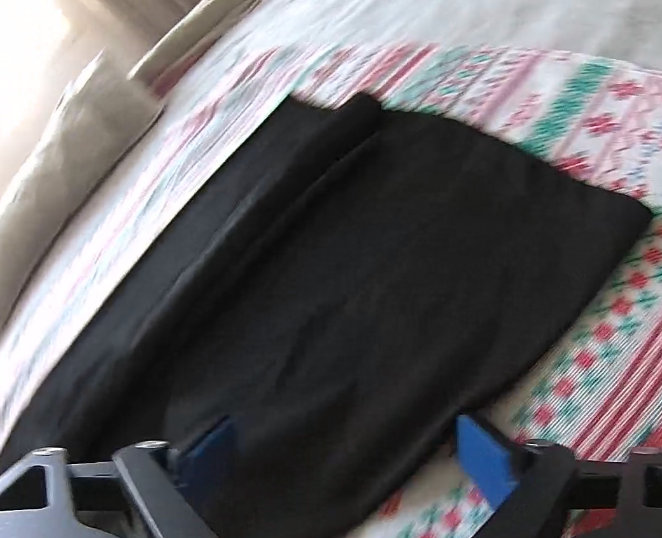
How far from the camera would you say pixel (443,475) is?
Close to 143 millimetres.
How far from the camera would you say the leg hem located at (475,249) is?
Close to 188 millimetres.
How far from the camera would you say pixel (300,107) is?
Close to 398 millimetres.
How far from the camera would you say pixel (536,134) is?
Close to 207 millimetres.
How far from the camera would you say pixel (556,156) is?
Close to 191 millimetres.
